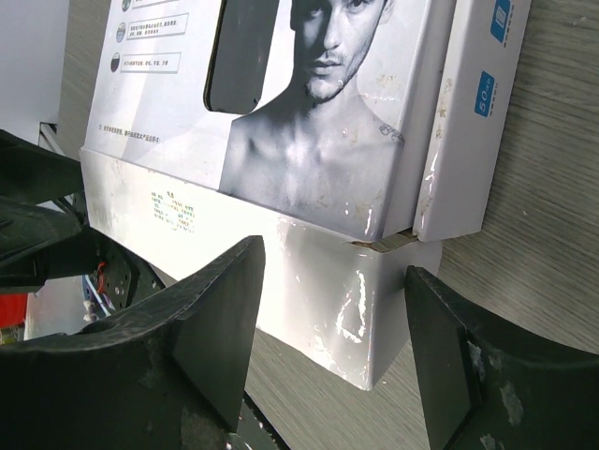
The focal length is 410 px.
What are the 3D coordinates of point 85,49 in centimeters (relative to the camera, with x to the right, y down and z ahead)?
(-27.5, -22.7, 54.7)

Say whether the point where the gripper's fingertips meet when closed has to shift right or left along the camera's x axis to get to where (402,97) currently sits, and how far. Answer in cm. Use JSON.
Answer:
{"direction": "right", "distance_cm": 2.2}

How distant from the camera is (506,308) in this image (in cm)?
18.2

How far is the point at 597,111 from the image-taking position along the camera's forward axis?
15.2 cm

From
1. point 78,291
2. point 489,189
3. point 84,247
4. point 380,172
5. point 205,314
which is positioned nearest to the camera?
point 205,314

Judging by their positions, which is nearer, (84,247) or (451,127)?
(451,127)

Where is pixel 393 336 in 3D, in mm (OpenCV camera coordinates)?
(36, 42, 149)

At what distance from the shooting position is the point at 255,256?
0.150 metres

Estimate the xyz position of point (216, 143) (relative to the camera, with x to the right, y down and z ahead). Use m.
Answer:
(-0.038, -0.038, 0.194)

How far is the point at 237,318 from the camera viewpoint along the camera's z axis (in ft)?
0.395

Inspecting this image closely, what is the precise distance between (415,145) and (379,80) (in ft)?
0.081

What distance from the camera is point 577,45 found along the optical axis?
0.510ft

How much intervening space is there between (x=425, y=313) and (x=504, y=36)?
0.116m

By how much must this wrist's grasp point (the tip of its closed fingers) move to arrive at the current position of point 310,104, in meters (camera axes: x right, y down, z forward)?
(-0.006, -0.063, 0.004)

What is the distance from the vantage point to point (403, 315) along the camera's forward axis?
15.4 cm

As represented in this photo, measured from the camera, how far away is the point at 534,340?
7.5cm

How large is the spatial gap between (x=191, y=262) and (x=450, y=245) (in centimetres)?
13.4

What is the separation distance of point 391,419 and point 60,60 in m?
0.713

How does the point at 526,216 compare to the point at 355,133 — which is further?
the point at 526,216

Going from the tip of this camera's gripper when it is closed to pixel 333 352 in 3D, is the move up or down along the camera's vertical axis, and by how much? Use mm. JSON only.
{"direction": "down", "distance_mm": 30}

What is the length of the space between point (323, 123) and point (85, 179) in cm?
22.7

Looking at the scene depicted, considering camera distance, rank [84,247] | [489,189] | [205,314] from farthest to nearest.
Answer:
[84,247] > [489,189] > [205,314]

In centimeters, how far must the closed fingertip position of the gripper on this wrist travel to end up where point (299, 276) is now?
1.4

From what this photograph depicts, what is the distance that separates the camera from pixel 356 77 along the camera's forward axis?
13.9cm

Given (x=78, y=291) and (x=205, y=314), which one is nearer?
(x=205, y=314)

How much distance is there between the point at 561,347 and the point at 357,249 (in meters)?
0.073

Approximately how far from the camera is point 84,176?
0.307 metres
